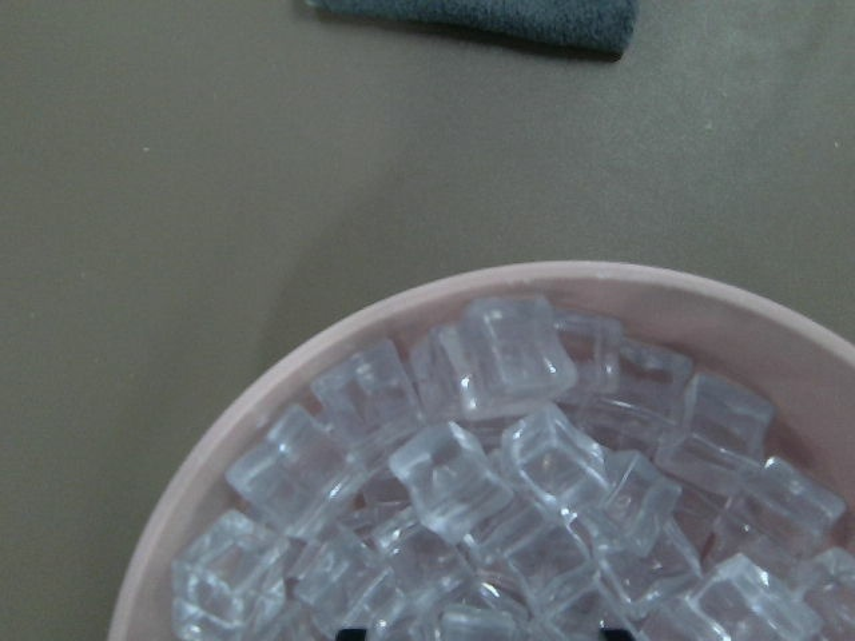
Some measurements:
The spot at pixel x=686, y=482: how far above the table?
~2.3 inches
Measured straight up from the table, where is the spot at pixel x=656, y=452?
~2.3 inches
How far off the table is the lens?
~9.0 inches
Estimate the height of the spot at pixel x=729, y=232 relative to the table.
~0.0 inches
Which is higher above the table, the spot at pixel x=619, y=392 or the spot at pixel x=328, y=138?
The spot at pixel x=619, y=392
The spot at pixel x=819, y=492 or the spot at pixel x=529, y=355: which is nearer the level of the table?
The spot at pixel x=819, y=492
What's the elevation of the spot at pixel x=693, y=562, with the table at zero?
~2.2 inches
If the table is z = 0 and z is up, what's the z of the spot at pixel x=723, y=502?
~2.3 inches
